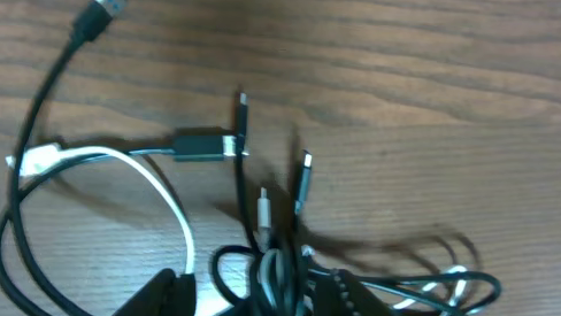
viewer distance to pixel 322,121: 22.1 cm
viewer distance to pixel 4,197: 18.5 cm
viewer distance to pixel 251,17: 21.0 cm
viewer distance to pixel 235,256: 21.1 cm
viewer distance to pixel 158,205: 20.2 cm
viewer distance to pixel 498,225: 24.8 cm
